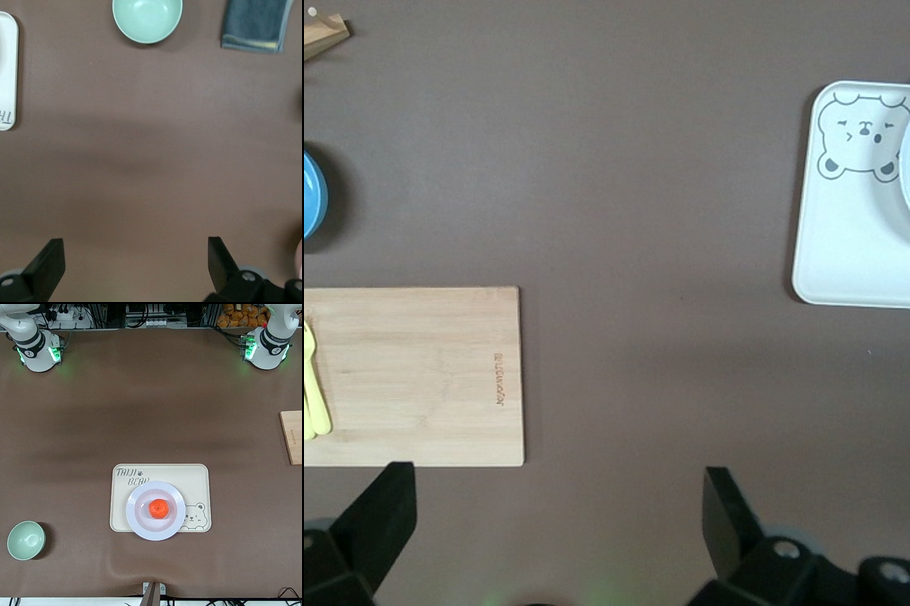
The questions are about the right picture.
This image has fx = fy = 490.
Q1. Report the depth value at point <402, 74>. (Unit: m) Return JSON.
A1. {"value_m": 0.566}

Q2. how far apart point <435, 391> and point <402, 74>
(Unit: m) Return JSON.
A2. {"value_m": 0.386}

Q3. Estimate the distance between the camera and point <583, 554>. (Unit: m) Return JSON.
A3. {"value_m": 0.678}

